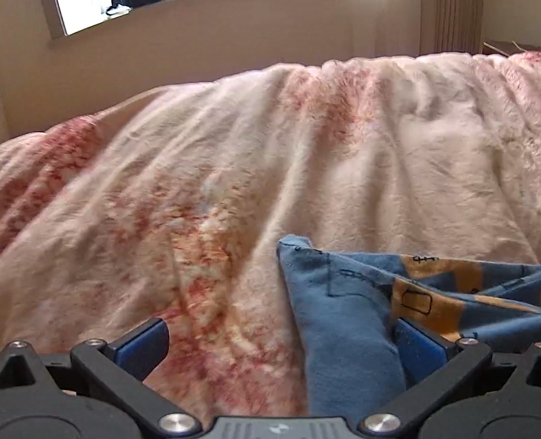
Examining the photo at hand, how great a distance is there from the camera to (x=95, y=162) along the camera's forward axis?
0.845ft

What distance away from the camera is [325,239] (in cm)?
19.7

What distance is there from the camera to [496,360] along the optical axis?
0.256 feet

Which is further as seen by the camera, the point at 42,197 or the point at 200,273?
the point at 42,197

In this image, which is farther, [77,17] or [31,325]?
[77,17]

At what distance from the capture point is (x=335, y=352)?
4.49 inches

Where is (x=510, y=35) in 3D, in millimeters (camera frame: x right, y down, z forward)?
(999, -797, 1070)

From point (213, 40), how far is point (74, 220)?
50.99 inches

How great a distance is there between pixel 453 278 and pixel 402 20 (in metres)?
1.438

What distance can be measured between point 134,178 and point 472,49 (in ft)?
5.477

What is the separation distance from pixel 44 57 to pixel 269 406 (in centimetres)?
155.7

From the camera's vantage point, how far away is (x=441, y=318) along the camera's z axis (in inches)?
5.23

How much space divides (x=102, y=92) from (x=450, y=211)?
4.783 ft

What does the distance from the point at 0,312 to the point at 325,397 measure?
0.672ft

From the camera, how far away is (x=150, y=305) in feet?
0.572

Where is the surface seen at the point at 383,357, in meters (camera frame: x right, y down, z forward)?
(0.039, 0.047, 0.109)

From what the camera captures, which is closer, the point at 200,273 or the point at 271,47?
the point at 200,273

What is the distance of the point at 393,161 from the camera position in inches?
9.00

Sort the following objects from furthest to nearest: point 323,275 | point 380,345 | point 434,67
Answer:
1. point 434,67
2. point 323,275
3. point 380,345

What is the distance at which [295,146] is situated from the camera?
0.818ft

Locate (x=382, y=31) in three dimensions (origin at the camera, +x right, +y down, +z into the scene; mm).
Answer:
(469, -811, 1288)

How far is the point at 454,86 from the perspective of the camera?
29.9cm

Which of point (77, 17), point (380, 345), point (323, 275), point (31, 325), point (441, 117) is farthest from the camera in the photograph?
point (77, 17)
